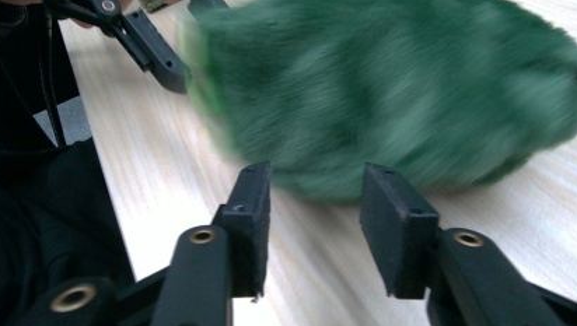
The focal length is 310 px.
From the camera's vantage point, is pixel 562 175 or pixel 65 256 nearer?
pixel 562 175

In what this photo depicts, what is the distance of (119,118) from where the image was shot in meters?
0.23

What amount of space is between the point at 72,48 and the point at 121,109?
5.89 inches

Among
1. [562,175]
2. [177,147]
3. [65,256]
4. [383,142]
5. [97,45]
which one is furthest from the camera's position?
[97,45]

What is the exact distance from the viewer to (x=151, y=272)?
0.501 feet

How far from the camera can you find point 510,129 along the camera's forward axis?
0.382ft

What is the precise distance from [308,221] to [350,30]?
90 mm

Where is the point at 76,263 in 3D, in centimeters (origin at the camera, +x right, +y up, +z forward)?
(-17.1, -8.1, 24.2)

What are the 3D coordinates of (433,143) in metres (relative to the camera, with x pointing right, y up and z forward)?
(0.056, 0.008, 0.119)

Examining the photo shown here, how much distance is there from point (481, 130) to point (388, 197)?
0.223 ft

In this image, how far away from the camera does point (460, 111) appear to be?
120 millimetres

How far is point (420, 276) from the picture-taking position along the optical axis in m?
0.07

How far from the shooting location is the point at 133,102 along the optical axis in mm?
239

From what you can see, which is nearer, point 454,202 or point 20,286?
point 454,202

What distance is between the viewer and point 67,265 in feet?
0.78

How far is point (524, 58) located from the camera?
11.7 centimetres

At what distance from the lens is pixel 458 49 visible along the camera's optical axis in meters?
0.12

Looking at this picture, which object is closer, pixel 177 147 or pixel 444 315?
pixel 444 315

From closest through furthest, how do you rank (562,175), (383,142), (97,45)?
(383,142) < (562,175) < (97,45)

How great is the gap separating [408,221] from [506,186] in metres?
0.11

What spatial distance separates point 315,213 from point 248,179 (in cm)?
7.5

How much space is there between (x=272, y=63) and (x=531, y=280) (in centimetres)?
13.7

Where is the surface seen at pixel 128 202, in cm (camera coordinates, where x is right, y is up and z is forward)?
(-9.6, -2.4, 18.2)
